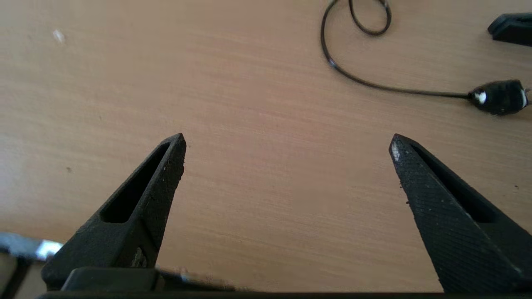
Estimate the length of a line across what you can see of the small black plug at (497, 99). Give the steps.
Real size ≈ 3.0 cm
Opposite edges: (495, 81), (500, 115)
Size in the image = sqrt((500 - 495)^2 + (115 - 81)^2) = 34 px
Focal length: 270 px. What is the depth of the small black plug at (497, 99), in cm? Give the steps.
Distance from the camera = focal length * real size / size in the image = 270 * 3.0 / 34 = 23.8 cm
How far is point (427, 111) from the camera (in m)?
0.246
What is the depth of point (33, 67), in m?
0.248
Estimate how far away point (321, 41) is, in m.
0.268
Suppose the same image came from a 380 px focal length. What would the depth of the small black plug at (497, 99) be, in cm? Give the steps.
Distance from the camera = focal length * real size / size in the image = 380 * 3.0 / 34 = 33.5 cm
